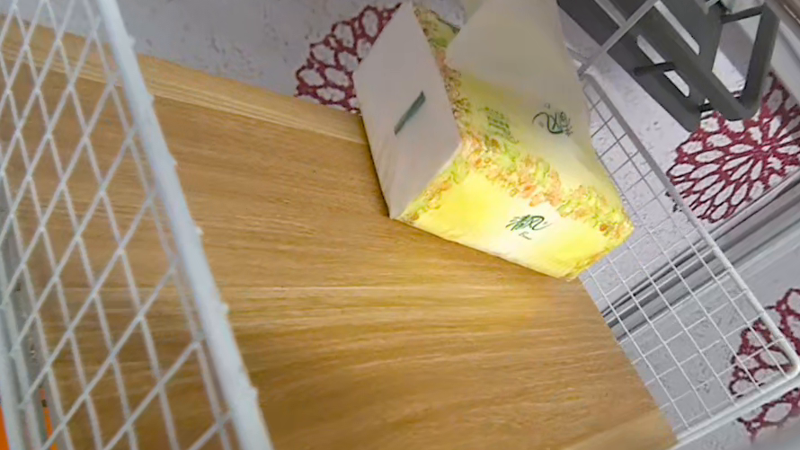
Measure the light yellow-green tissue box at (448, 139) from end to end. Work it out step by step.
Real size ≈ 14.3 cm
Endpoints: (356, 72), (604, 254)
Size in the image = √((604 − 356)² + (254 − 72)²) = 308 px
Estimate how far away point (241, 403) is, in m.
0.078
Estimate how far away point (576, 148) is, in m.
0.273
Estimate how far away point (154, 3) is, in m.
0.438
